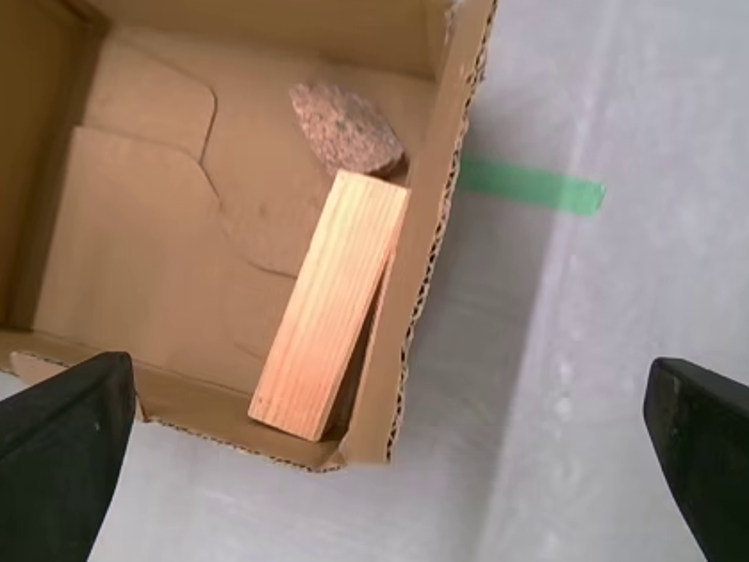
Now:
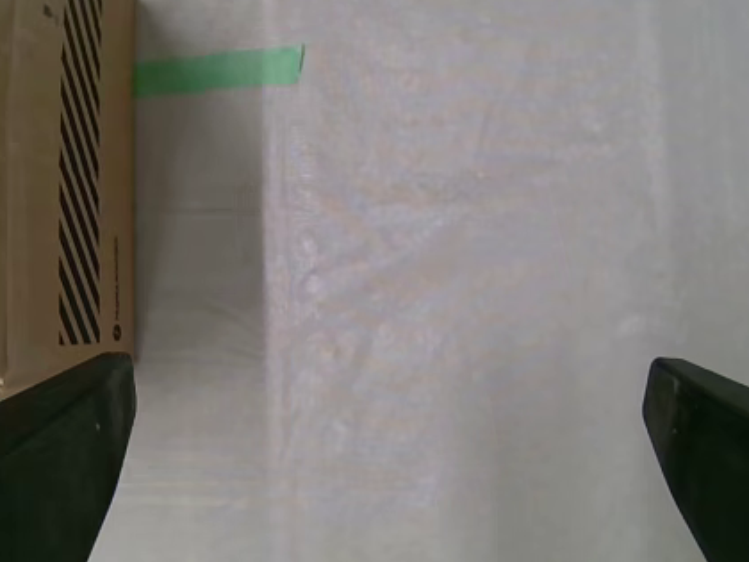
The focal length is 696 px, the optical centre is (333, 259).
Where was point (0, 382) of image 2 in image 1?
[354, 467]
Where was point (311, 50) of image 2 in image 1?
[611, 190]
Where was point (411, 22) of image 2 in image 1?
[712, 192]
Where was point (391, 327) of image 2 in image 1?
[621, 462]
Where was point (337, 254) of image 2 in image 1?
[589, 383]
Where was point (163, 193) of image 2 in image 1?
[440, 280]
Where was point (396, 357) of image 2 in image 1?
[619, 490]
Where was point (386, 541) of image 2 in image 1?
out of view
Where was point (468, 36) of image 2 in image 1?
out of view
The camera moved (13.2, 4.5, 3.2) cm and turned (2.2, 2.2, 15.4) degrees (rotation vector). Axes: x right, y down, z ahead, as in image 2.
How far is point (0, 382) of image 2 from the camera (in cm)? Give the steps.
Match in image 1: (354, 467)
Lens distortion: small
With the camera's turn undone = (354, 467) rotated by (-2.2, -2.2, -15.4) degrees = (386, 486)
Disparity in x = 386 - 0 = 386 px
Pixels from centre = 386 - 333 = 53 px
Depth = (focal length * move right - pixels from centre * move ahead) / disparity = (696 * 13.2 - 53 * 3.2) / 386 = (9187.2 - 169.6) / 386 = 9017.6 / 386 = 23.4 cm
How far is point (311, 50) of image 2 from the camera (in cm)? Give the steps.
Match in image 1: (611, 190)
Lens distortion: small
With the camera's turn undone = (611, 190) rotated by (-2.2, -2.2, -15.4) degrees = (555, 151)
Disparity in x = 555 - 311 = 244 px
Pixels from centre = 555 - 333 = 222 px
Depth = (focal length * move right - pixels from centre * move ahead) / disparity = (696 * 13.2 - 222 * 3.2) / 244 = (9187.2 - 710.4) / 244 = 8476.8 / 244 = 34.7 cm
